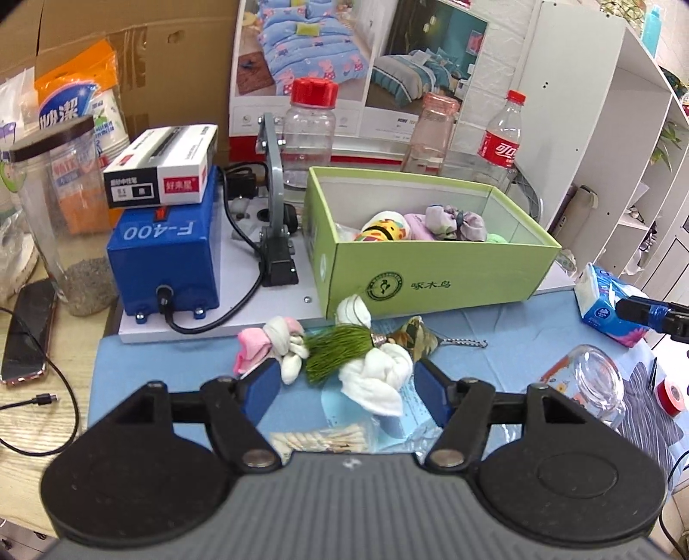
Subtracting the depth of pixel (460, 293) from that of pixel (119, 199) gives -0.10 m.
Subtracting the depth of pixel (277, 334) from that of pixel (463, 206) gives 0.20 m.
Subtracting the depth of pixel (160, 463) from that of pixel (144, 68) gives 0.25 m.
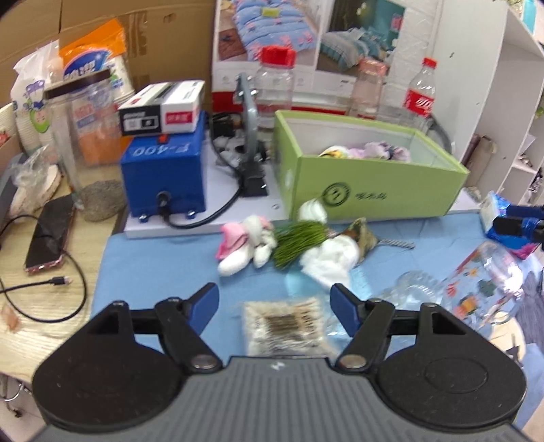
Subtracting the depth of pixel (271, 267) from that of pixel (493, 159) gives 0.32 m.
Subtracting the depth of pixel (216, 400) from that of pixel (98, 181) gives 0.22 m.
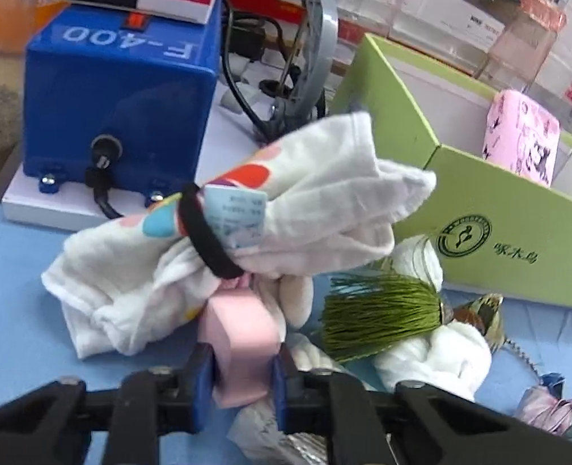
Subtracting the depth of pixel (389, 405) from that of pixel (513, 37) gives 0.26 m.
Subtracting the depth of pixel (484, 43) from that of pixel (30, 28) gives -0.26 m.
